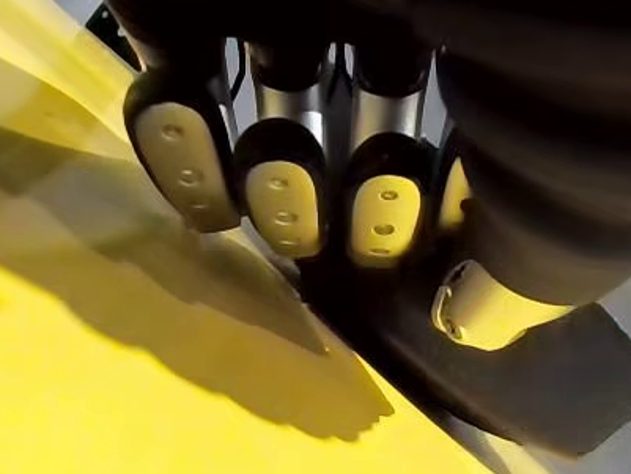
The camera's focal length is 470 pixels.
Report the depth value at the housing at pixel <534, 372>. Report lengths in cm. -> Close to 13.1 cm.
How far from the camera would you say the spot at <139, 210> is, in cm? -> Estimated at 11.8 cm.
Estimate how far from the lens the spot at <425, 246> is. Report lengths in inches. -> Roughly 4.1 in from the viewpoint.
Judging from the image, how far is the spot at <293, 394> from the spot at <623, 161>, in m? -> Just about 0.064 m.
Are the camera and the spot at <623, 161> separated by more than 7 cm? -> No.
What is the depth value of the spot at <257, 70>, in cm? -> 10.4 cm or so.
